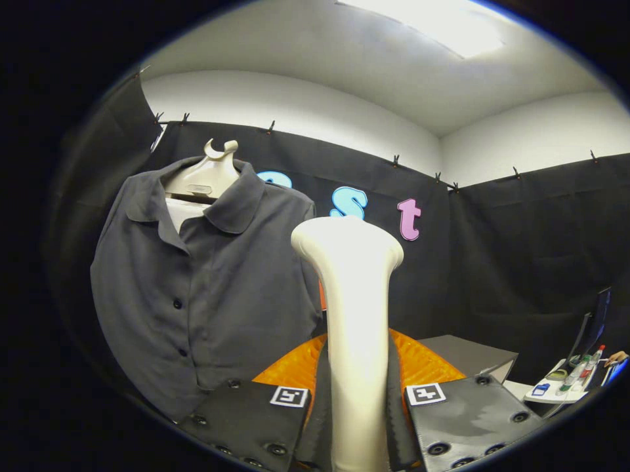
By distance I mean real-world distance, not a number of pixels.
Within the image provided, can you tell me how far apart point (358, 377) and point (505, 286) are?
4.459ft

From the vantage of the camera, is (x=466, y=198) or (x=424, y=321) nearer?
(x=424, y=321)

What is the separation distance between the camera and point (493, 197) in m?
1.07

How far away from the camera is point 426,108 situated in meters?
1.89

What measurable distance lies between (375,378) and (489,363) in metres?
0.56

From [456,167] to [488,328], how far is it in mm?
2033

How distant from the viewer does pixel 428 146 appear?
2214 mm

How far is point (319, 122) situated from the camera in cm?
179.8

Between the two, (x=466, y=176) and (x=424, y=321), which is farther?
(x=466, y=176)

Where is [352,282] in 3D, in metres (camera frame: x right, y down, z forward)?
(0.021, 0.032, 0.124)

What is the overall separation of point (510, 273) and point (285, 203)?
1.31 m

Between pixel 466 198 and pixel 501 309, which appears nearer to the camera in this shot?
pixel 501 309

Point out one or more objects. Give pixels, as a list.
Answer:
- dark screen [597, 321]
- small white table [554, 396]
- pale hanger [210, 176]

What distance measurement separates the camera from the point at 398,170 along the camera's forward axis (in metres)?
1.28

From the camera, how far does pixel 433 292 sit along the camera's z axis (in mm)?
1169

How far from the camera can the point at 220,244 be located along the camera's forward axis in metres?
0.31

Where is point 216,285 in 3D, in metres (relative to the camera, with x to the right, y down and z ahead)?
(-0.152, 0.082, 0.295)

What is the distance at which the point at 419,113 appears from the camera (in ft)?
6.61
